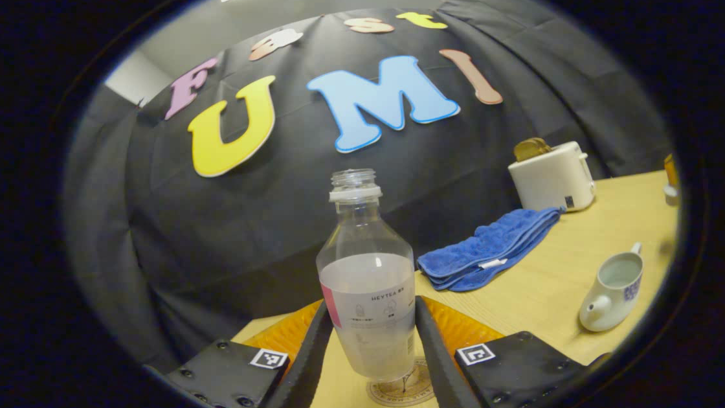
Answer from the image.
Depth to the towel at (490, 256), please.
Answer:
About 31.8 cm
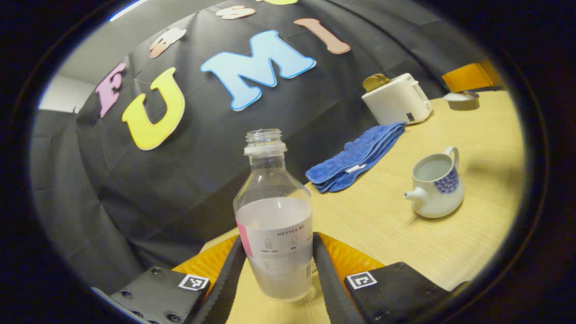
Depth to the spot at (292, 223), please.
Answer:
About 9.6 cm
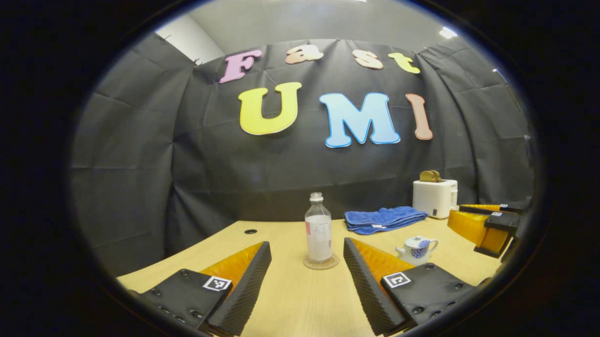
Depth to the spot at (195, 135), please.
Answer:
About 73.1 cm
